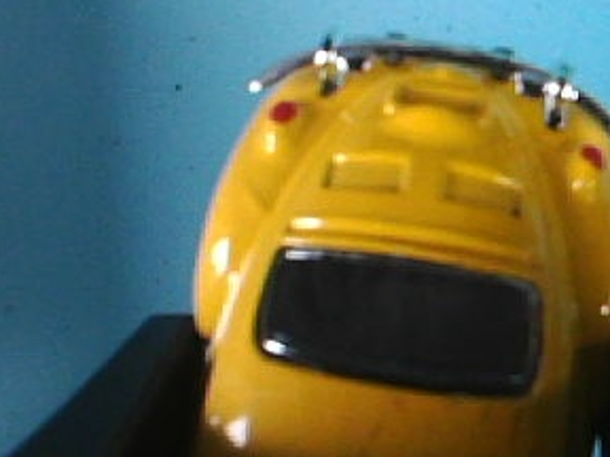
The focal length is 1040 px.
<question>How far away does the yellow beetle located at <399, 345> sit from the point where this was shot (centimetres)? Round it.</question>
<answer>9 cm</answer>
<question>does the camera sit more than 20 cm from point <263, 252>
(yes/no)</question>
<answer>no</answer>
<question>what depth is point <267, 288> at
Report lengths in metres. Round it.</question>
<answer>0.10 m</answer>
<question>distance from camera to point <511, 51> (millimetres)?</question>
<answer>209 mm</answer>
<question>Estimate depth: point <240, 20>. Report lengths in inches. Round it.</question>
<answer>9 in</answer>
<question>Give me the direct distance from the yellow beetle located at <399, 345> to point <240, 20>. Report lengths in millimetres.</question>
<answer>138 mm</answer>
